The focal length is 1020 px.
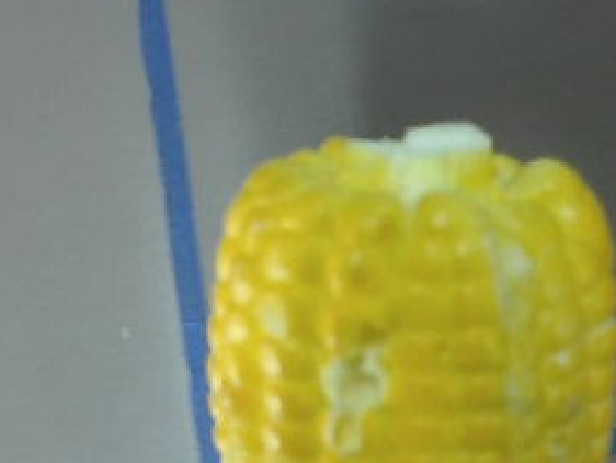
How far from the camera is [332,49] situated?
34.6cm

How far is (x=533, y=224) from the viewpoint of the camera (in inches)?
4.29

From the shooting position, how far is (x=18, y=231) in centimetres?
36.3

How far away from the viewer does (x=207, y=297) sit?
35.9 centimetres

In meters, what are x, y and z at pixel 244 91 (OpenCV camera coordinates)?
(-0.022, -0.048, 0.351)

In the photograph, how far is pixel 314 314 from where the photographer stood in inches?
4.18

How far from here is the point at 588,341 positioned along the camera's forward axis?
0.357 feet

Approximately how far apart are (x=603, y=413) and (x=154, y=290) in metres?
0.26

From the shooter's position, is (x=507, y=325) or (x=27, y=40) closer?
(x=507, y=325)

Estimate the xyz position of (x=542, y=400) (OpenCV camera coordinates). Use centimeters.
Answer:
(2.5, 1.8, 10.6)

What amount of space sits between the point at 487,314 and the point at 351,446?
20 millimetres

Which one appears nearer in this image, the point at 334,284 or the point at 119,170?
the point at 334,284

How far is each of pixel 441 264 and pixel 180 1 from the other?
26.4cm

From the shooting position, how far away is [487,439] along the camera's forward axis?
104 mm

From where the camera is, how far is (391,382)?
0.342 ft

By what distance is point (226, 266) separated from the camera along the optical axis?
117 millimetres

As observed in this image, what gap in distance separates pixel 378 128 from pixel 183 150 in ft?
0.22

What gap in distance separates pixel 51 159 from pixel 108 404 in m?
0.09

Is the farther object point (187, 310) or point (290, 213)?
point (187, 310)

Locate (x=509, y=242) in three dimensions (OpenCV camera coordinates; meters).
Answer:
(0.021, 0.001, 0.107)
